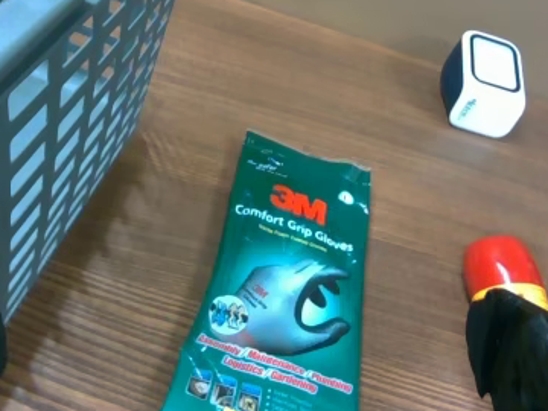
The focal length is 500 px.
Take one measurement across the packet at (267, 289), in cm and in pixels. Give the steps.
Physical span ≈ 12.5 cm
Edge pixels: (213, 273), (360, 318)
Span in pixels = √((360 - 213)² + (318 - 273)²) = 154 px
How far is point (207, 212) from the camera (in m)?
0.453
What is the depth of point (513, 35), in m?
0.718
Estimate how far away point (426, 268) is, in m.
0.473
